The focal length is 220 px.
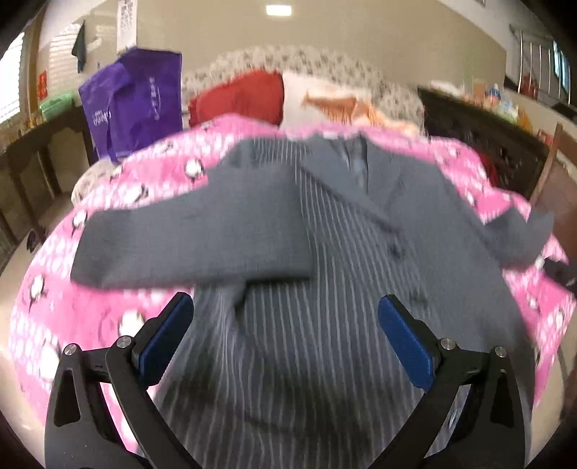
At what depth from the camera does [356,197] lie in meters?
0.298

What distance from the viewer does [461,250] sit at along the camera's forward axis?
255 mm

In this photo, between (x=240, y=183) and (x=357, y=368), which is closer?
(x=357, y=368)

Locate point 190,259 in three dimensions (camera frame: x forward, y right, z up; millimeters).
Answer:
(199, -93, -24)

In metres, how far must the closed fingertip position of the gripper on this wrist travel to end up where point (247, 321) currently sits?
0.068

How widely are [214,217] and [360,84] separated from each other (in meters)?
1.024

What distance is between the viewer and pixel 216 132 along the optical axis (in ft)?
1.270

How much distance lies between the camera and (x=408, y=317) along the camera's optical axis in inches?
3.34

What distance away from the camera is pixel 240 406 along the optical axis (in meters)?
0.118

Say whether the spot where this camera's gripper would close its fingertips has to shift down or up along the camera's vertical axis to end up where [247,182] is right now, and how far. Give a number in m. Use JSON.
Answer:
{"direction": "up", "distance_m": 0.097}

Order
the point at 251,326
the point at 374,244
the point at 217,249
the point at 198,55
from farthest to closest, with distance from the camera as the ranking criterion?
the point at 198,55, the point at 374,244, the point at 217,249, the point at 251,326

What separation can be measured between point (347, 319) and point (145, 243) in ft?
0.750

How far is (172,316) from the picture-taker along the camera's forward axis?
0.084 m

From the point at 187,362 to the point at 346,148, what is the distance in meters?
0.394

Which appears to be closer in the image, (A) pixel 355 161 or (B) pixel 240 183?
(B) pixel 240 183

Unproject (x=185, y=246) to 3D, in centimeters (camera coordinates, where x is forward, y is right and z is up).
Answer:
(21.2, -10.5, -1.1)

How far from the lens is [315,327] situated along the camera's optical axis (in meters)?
0.176

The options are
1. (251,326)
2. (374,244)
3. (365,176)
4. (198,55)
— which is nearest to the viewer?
(251,326)

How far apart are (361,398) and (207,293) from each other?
0.510 feet

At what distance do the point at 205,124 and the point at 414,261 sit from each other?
1.511ft

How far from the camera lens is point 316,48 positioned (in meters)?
0.779

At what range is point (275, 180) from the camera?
0.831ft

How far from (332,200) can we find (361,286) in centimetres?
14.2

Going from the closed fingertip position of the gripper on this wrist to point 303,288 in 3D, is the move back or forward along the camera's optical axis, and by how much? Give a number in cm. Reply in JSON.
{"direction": "forward", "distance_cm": 7.2}

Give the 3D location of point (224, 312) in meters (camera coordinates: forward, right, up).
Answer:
(0.161, -0.049, -0.061)

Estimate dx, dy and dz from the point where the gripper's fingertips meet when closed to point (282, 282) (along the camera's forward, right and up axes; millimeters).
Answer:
(76, -4, -10)
